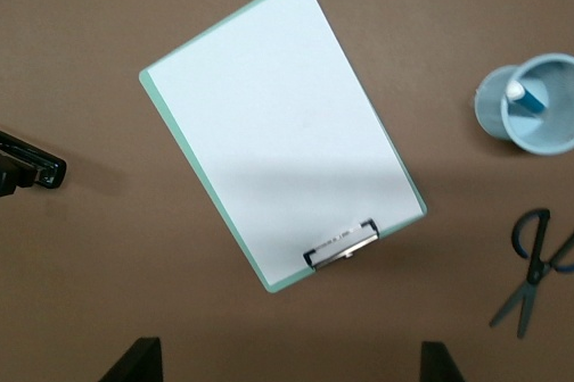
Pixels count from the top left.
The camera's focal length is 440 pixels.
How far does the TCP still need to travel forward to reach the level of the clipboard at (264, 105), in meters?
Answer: 0.365 meters.
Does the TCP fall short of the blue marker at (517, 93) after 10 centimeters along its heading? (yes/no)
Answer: Yes.
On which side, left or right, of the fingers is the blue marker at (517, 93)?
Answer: Right.
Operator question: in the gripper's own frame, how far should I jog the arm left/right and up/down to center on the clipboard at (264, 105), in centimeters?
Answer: Left by 5.4 centimeters, then up by 11.9 centimeters.
